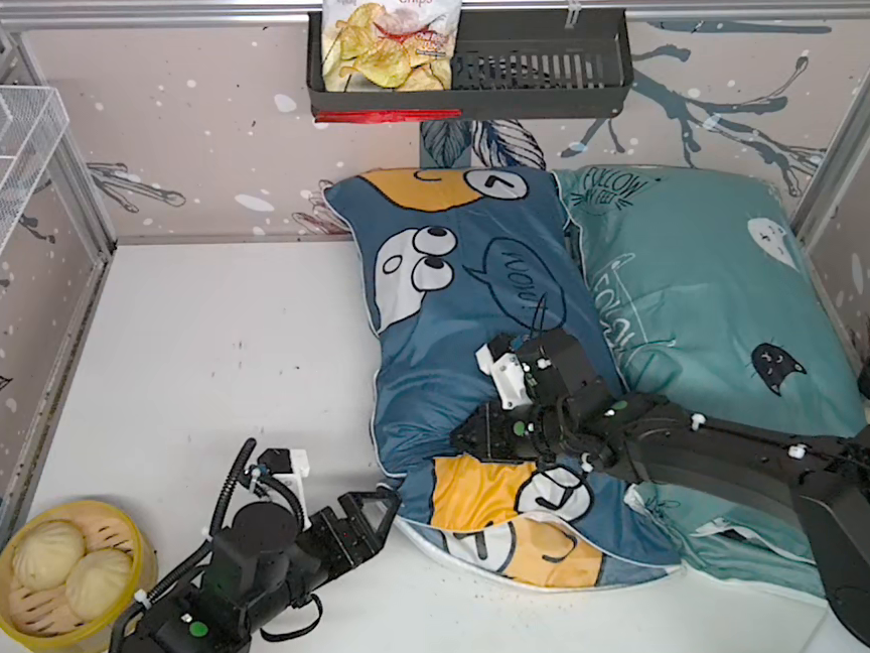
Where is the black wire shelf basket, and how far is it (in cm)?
(511, 64), 108.4 cm
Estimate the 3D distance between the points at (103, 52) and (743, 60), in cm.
90.2
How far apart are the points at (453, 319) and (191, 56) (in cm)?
52.7
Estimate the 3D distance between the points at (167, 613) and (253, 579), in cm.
7.7
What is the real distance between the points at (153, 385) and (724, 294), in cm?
79.5
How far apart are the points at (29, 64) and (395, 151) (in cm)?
53.2
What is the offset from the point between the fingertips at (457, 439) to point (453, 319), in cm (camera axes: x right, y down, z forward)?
-0.3, -14.6, 4.2
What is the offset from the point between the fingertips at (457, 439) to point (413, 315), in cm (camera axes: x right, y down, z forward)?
-5.4, -15.1, 5.8
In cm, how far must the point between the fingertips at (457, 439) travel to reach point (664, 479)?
30.7
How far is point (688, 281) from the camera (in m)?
0.948
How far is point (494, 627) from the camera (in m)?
0.838
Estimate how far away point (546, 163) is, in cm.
120.0
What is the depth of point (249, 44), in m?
1.021
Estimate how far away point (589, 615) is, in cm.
85.1
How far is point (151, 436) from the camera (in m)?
1.010
